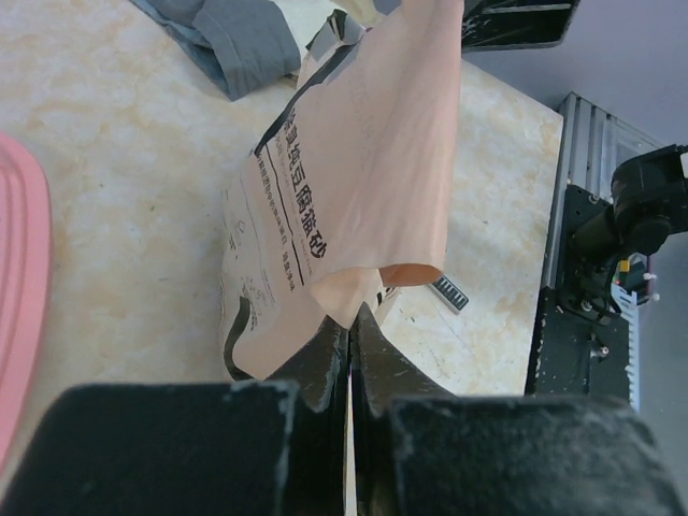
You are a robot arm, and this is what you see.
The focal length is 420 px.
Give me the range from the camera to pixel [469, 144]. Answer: It's roughly 0.563 m from the lens.
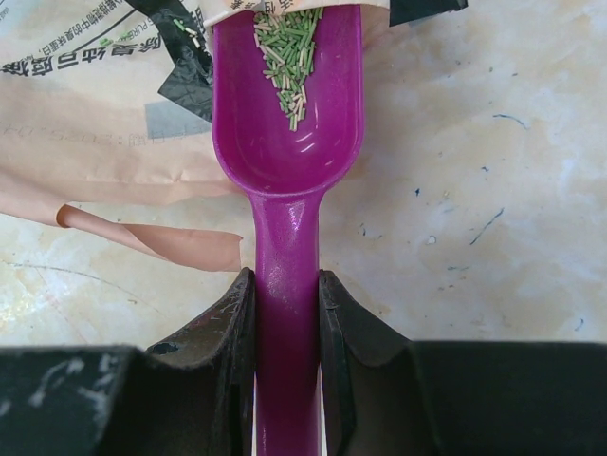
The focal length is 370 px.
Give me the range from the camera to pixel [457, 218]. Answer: It's roughly 0.190 m from the lens.
